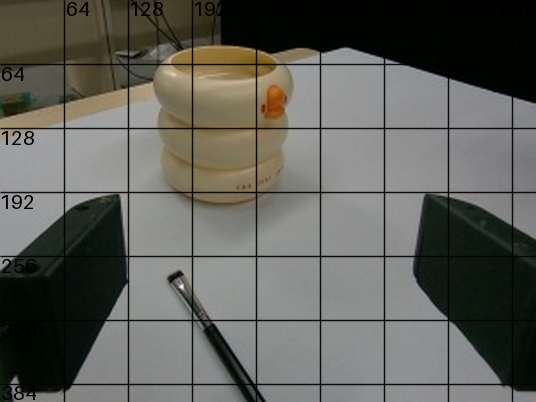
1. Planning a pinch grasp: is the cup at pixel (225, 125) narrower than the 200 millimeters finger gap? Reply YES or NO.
YES.
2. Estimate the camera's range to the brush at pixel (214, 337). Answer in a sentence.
In camera coordinates, the brush at pixel (214, 337) has a depth of 208 millimeters.
